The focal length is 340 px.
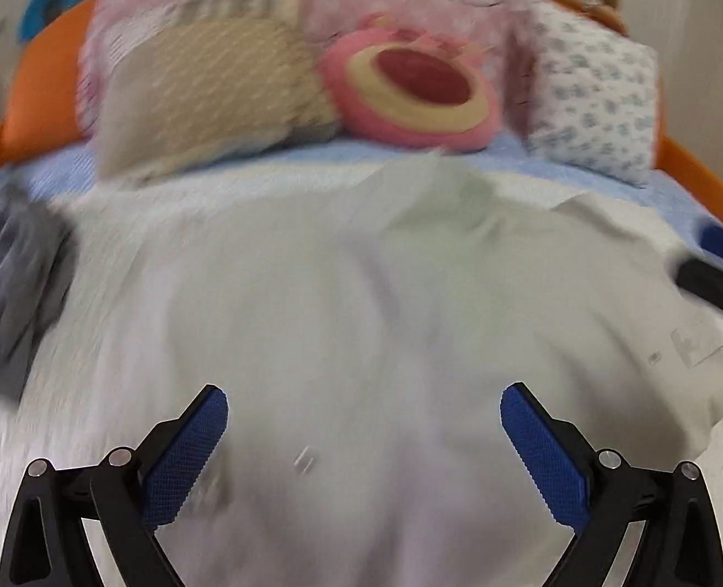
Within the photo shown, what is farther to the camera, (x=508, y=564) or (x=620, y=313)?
(x=620, y=313)

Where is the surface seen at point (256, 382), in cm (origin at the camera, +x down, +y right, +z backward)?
(5.7, -6.7, -20.5)

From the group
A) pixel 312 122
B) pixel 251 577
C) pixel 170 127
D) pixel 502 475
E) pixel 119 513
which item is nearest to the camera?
pixel 119 513

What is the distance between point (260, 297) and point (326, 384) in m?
0.091

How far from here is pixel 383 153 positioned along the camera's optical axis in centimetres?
53.6

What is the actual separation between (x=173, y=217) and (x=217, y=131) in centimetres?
15.4

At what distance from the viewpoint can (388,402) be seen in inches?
7.77

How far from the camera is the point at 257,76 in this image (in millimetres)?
414

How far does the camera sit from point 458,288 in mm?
263

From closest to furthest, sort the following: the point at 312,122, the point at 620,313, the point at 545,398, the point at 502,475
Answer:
1. the point at 502,475
2. the point at 545,398
3. the point at 620,313
4. the point at 312,122

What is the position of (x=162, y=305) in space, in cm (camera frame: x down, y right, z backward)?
(1.0, -16.4, -24.7)

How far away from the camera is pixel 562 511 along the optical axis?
0.061 metres

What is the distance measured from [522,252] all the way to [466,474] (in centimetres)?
22.0

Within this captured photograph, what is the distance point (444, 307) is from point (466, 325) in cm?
2.2

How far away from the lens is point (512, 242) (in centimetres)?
31.2

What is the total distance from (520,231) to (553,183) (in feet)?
0.947

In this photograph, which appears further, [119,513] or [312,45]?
[312,45]

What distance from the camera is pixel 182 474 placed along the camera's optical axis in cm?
7.3

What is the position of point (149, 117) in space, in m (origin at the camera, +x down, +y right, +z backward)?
(-0.263, -0.317, -0.387)

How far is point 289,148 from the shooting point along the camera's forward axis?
0.514 m

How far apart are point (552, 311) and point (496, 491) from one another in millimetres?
160

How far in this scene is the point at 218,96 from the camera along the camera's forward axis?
40.2 cm

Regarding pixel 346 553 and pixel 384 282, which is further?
pixel 384 282
